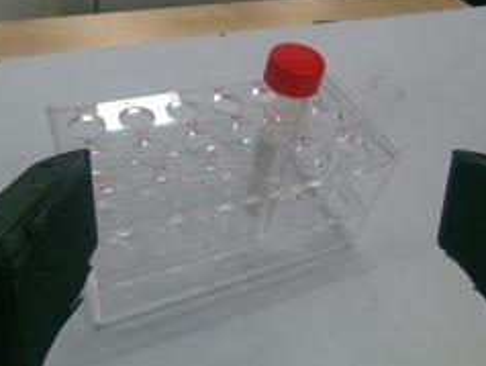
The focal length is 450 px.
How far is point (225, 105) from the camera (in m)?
0.23
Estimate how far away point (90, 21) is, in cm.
45.5
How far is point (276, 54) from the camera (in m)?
0.16
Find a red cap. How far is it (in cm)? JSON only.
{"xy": [297, 62], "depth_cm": 15.9}
